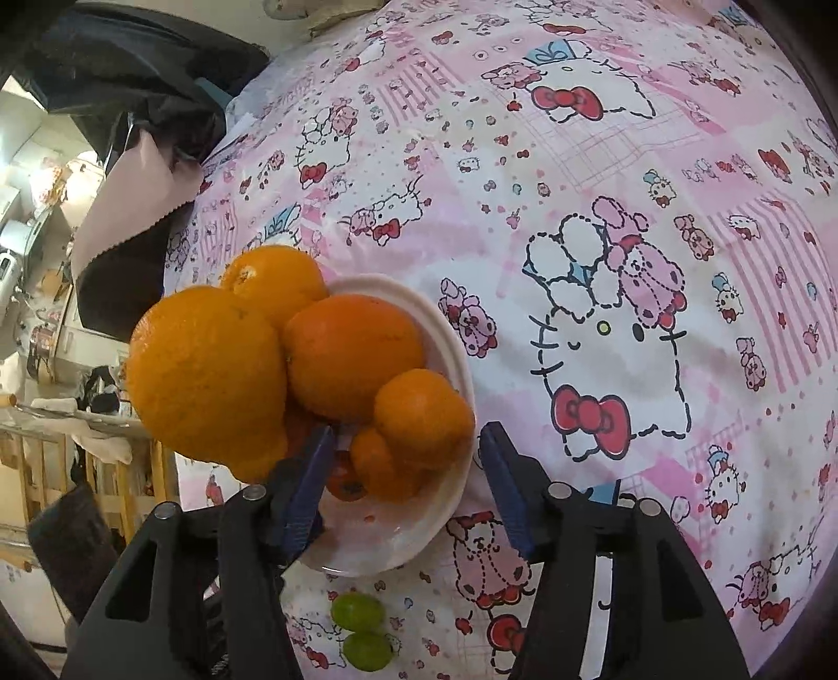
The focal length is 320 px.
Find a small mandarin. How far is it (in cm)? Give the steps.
Pixel: (422, 413)
Endpoints: (388, 382), (458, 450)
Apparent size = √((458 - 388)² + (450 - 382)²) = 98 px
Actual size ≈ 4.0 cm
Depth = focal length · actual size / apparent size = 320 · 4.0 / 98 = 13.1 cm
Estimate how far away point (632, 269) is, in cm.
13.6
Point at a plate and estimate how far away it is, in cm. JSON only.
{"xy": [451, 340], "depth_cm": 16.4}
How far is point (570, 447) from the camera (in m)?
0.138
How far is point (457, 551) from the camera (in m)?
0.154
